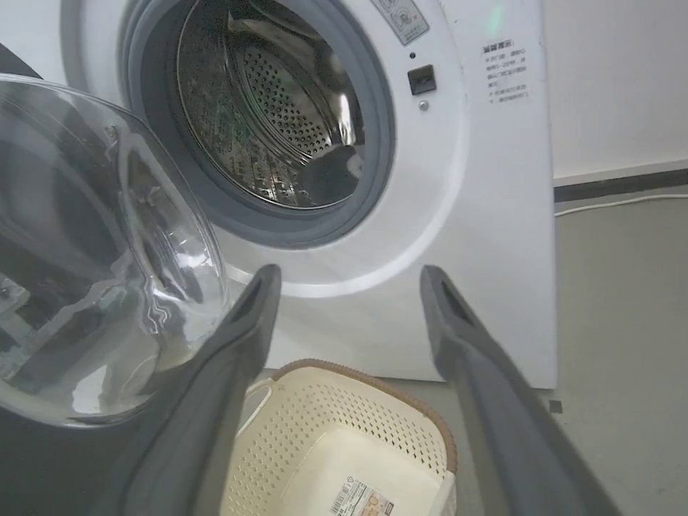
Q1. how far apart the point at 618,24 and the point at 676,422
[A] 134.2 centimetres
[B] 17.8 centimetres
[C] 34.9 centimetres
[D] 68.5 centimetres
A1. [D] 68.5 centimetres

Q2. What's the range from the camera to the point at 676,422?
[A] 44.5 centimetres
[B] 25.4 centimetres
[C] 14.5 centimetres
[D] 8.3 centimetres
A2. [A] 44.5 centimetres

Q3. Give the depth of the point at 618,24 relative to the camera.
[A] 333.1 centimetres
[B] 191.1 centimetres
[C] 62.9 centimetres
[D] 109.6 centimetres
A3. [C] 62.9 centimetres

